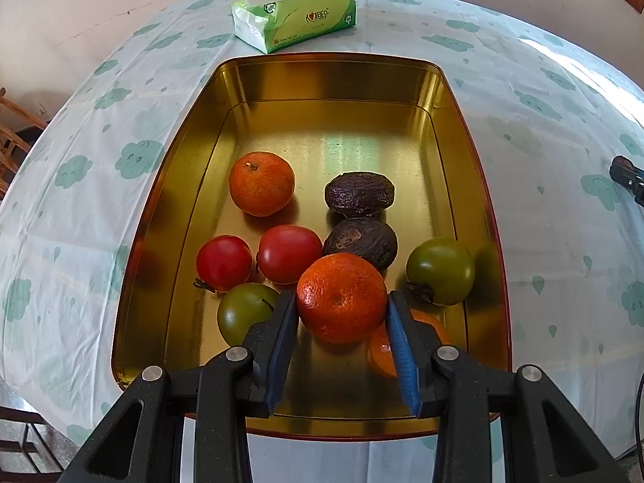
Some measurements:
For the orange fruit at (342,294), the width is 3.5 centimeters.
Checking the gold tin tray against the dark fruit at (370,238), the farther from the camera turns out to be the gold tin tray.
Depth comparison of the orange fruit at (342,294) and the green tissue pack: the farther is the green tissue pack.
